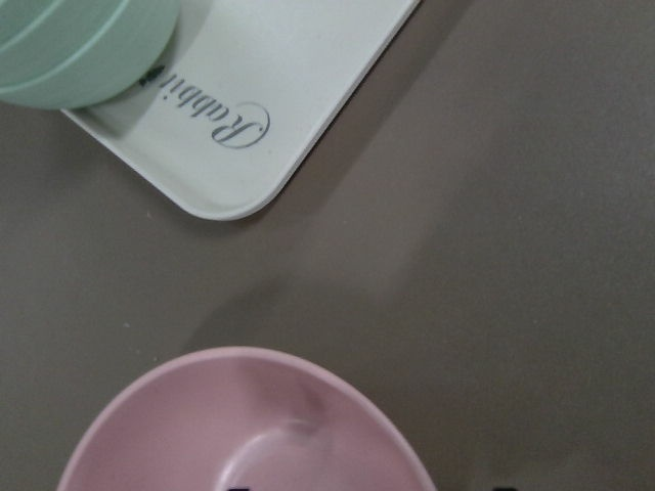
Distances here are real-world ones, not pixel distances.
range pixel (445,229) to pixel (568,178) = 2 in.
pixel (412,77) rearward offset from pixel (568,178) = 1 in.
camera-to-pixel (288,472) distance = 7 in.
farthest of pixel (170,24) and pixel (344,467) = Pixel (170,24).
camera range to pixel (54,45) = 8 in.
pixel (445,229) depth = 8 in.
